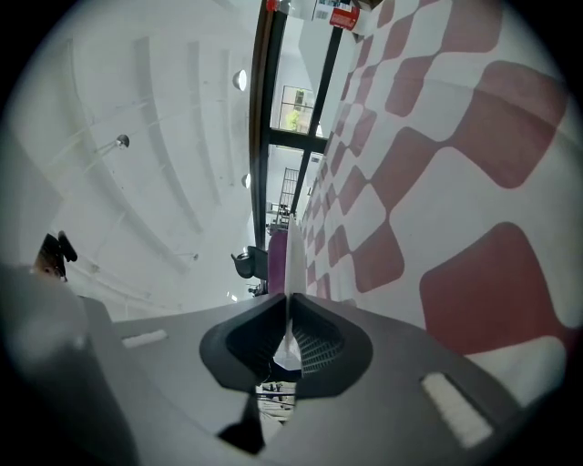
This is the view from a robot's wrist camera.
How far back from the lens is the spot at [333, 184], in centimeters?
I'd estimate 34 centimeters.

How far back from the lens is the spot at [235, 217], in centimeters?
I'd estimate 507 centimeters.

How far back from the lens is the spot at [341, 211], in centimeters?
I'd estimate 28 centimeters.

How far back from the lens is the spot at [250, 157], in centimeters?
I'd estimate 57 centimeters.

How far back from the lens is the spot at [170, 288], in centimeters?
I'd estimate 301 centimeters.

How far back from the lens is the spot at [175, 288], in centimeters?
I'd estimate 316 centimeters.

